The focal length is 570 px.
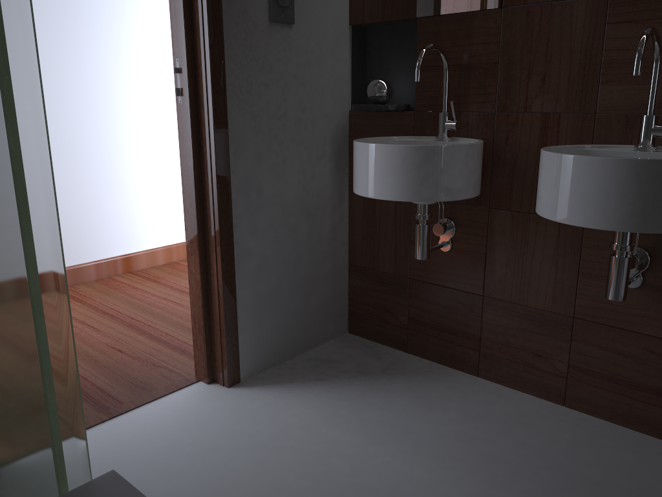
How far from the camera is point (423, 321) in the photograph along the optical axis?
7.34ft

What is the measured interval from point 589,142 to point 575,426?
2.88 feet

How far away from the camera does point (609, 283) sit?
156 cm

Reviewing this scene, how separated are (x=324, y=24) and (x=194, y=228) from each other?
2.92ft

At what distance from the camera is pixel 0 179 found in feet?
2.32

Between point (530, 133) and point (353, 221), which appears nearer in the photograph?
point (530, 133)

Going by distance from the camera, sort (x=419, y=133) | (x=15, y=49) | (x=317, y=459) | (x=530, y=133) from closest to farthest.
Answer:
(x=15, y=49) → (x=317, y=459) → (x=530, y=133) → (x=419, y=133)

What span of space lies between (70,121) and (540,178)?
2519 mm

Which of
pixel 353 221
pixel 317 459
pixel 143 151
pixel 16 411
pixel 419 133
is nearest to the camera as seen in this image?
pixel 16 411

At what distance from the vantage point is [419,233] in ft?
6.39

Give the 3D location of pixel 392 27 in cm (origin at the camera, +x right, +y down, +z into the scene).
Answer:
(24, -85, 221)

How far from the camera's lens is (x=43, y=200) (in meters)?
0.75

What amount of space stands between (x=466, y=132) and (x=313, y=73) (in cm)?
60

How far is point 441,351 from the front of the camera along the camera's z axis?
2.21m

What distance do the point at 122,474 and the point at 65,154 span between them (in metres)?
2.03

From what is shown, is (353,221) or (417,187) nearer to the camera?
(417,187)

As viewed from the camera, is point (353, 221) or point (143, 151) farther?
point (143, 151)

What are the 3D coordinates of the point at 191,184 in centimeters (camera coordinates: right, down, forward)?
(-46, -21, 190)

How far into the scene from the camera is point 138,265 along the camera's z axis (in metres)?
3.45

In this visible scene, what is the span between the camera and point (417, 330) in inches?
89.1

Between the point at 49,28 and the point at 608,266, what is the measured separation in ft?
9.16

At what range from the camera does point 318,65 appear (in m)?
2.12

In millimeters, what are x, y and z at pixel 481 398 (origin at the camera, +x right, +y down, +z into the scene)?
(518, 516, 1969)
